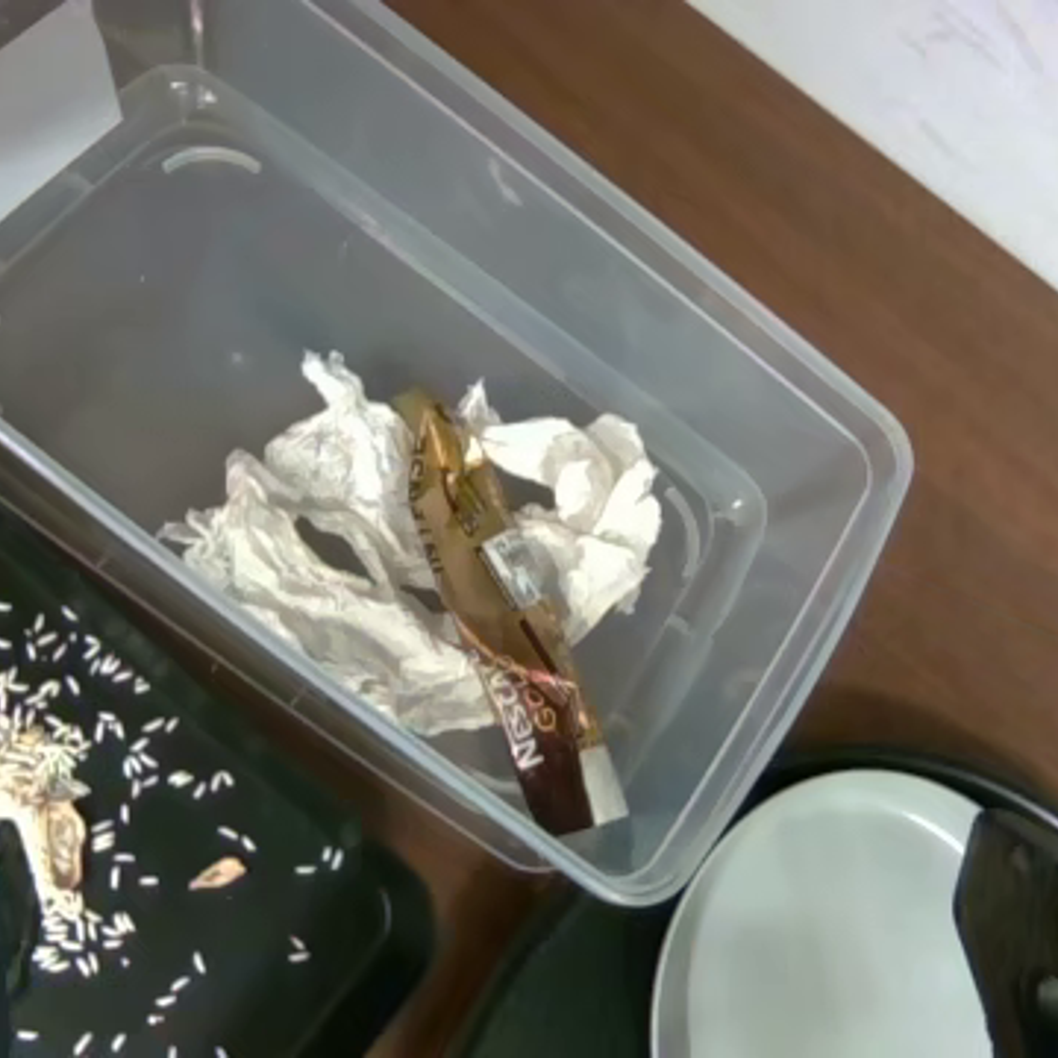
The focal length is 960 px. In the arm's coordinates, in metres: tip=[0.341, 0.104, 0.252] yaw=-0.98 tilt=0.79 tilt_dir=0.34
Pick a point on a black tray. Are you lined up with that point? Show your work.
Black tray: pixel (310, 938)
Spot straight below the gripper: (320, 838)
Error right in the picture ≈ -0.002 m
Error up in the picture ≈ -0.034 m
Picture right, in the arm's axes = (cos(yaw), sin(yaw)) = (cos(-0.98), sin(-0.98)) = (0.557, -0.830)
Picture up, in the arm's axes = (-sin(yaw), cos(yaw)) = (0.830, 0.557)
Move = error right × picture right + error up × picture up = -0.002 × (0.557, -0.830) + (-0.034) × (0.830, 0.557) = (-0.029, -0.017) m
Goal = tip + move = (0.341, 0.104) + (-0.029, -0.017) = (0.312, 0.087) m
Length of the move = √((-0.029)² + (-0.017)²) = 0.034 m
Lined up (within 0.02 m)? 0.034 ≥ 0.02, so no
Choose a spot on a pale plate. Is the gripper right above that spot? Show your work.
Pale plate: pixel (812, 959)
Spot straight below the gripper: (320, 838)
Error right in the picture ≈ 0.190 m
Error up in the picture ≈ -0.043 m
Picture right, in the arm's axes = (cos(yaw), sin(yaw)) = (cos(-0.98), sin(-0.98)) = (0.557, -0.830)
Picture up, in the arm's axes = (-sin(yaw), cos(yaw)) = (0.830, 0.557)
Move = error right × picture right + error up × picture up = 0.190 × (0.557, -0.830) + (-0.043) × (0.830, 0.557) = (0.070, -0.182) m
Goal = tip + move = (0.341, 0.104) + (0.070, -0.182) = (0.411, -0.078) m
Length of the move = √(0.070² + (-0.182)²) = 0.195 m
Lined up (within 0.02 m)? 0.195 ≥ 0.02, so no
